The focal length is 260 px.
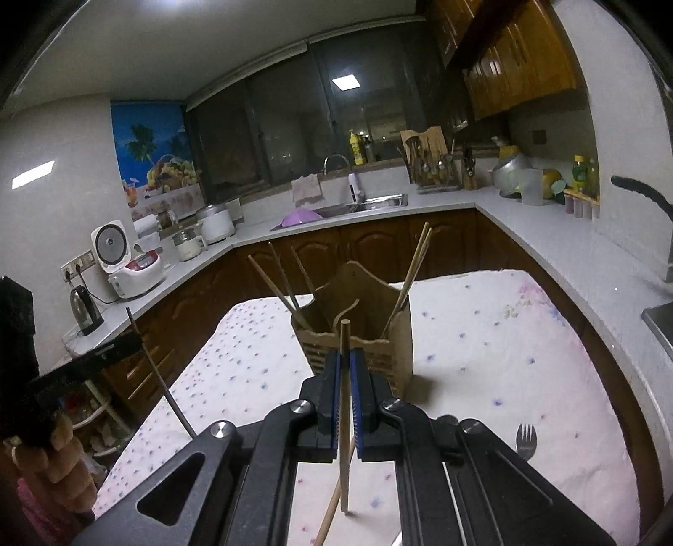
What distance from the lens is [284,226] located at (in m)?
1.543

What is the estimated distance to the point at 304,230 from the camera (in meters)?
1.374

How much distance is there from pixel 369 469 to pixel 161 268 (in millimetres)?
1364

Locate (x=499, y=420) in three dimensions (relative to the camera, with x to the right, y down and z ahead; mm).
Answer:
(202, 169, 255)

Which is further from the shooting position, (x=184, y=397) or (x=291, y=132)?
(x=291, y=132)

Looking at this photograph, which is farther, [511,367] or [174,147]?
[174,147]

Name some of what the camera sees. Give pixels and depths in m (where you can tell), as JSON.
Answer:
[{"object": "silver metal fork", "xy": [525, 439], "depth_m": 0.212}, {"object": "light wooden chopstick", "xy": [345, 402]}]

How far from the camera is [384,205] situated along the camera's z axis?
146.6 centimetres

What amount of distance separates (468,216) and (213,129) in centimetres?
225.3

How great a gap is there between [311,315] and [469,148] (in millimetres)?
1446

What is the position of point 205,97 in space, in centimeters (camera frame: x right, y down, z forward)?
(-126.9, -178.4, 166.6)

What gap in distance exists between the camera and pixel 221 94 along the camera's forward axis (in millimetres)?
1687

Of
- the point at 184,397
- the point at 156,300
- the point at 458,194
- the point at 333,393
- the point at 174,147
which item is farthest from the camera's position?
the point at 174,147

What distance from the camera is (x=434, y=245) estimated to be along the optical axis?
1252 mm

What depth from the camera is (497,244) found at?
865 mm

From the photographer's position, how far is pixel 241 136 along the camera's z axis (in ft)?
6.139

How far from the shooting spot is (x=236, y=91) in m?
1.666

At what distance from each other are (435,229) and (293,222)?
0.834 m
